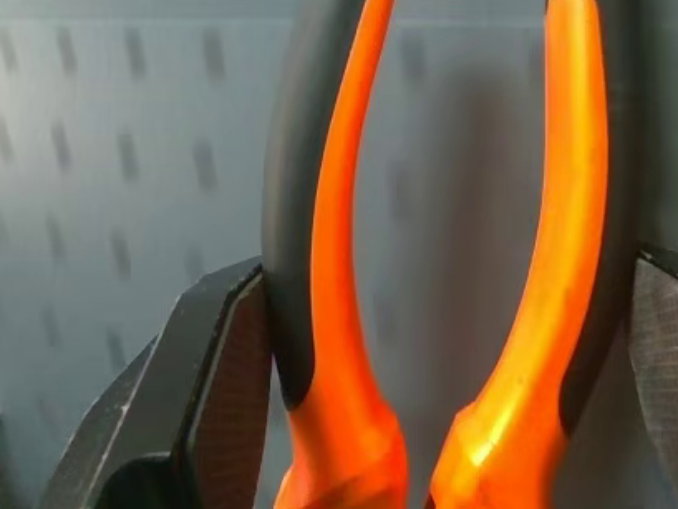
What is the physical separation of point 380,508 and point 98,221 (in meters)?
0.105

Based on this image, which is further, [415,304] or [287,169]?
[415,304]

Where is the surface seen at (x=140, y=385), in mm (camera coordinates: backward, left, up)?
(-71, 21, -14)

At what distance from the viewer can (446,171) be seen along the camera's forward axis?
11.7 centimetres

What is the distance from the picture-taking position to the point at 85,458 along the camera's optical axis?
0.065m

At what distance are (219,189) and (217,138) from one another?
1.1 cm

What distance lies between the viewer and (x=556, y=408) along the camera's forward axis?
0.083 m

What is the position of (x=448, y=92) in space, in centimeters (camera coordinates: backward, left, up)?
(-11.6, -2.0, 2.9)

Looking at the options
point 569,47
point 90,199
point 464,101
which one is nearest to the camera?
point 569,47

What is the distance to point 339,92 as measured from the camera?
0.082 m

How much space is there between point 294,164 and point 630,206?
0.144 ft

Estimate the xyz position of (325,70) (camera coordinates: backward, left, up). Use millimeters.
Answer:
(-82, 2, 23)

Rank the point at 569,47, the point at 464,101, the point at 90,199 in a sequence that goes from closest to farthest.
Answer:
the point at 569,47
the point at 464,101
the point at 90,199

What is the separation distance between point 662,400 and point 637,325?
0.035 feet

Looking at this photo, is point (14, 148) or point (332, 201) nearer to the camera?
point (332, 201)

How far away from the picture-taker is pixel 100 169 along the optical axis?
0.161m

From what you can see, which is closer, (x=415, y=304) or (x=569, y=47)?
(x=569, y=47)

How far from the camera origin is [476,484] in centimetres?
8.3

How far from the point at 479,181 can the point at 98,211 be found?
0.096 meters

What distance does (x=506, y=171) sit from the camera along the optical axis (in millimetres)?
112

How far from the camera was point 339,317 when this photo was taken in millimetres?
86

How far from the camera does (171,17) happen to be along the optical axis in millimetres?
145
